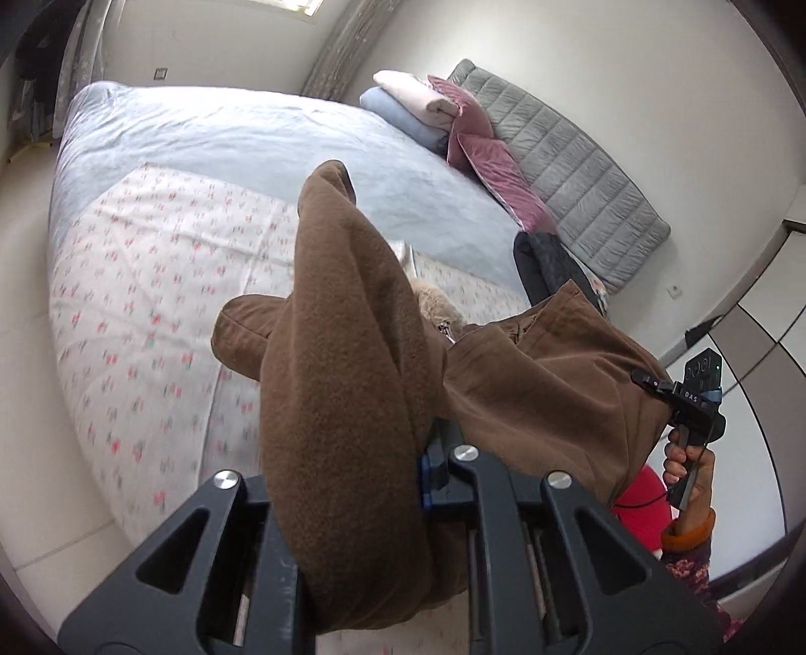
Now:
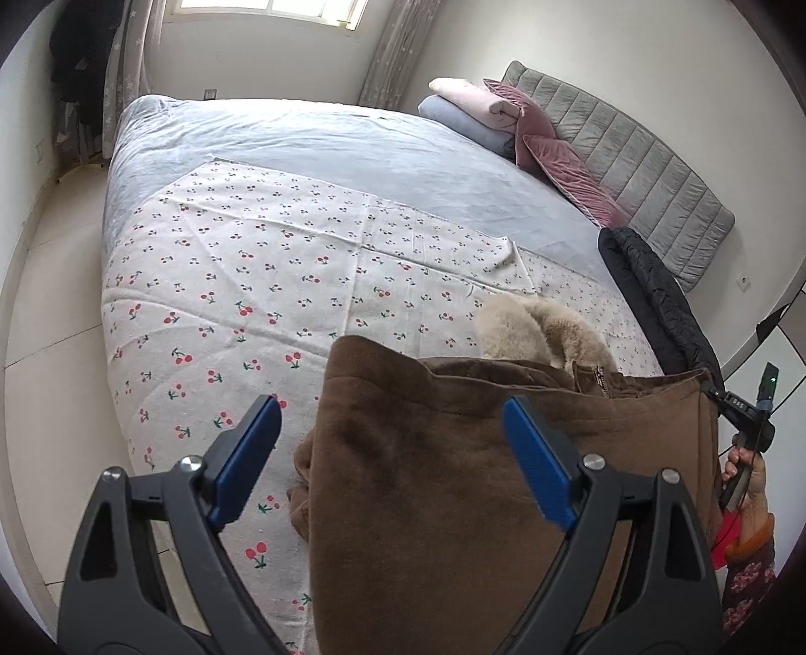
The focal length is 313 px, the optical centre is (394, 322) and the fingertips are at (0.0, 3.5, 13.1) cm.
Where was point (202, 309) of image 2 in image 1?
[125, 318]
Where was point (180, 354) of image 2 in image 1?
[108, 356]
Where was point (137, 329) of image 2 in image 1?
[78, 335]
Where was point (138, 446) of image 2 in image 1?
[82, 428]
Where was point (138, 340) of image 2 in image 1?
[79, 343]
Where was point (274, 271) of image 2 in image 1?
[180, 284]
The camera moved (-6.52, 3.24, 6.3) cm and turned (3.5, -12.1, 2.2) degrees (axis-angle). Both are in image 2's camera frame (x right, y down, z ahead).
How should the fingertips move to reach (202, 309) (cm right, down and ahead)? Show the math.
In image 1: (125, 318)
Lens distortion: too large to triangulate
Depth ~ 22.0 cm
Right of the camera ~ -15.6 cm
Down from the camera ~ -1.1 cm
Offset = (right, down, depth) - fingertips = (-15.6, -1.1, 22.0) - (0.0, 3.5, 13.1) = (-15.6, -4.6, 8.9) cm
Would the fingertips close on that exact spot? no
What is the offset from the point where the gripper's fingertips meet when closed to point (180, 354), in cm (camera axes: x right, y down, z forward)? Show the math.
In image 1: (108, 356)
Lens distortion: too large to triangulate
Depth ~ 18.5 cm
Right of the camera ~ -15.4 cm
Down from the camera ~ 2.3 cm
Offset = (right, down, depth) - fingertips = (-15.4, 2.3, 18.5) - (0.0, 3.5, 13.1) = (-15.4, -1.2, 5.4) cm
Would the fingertips close on that exact spot? no
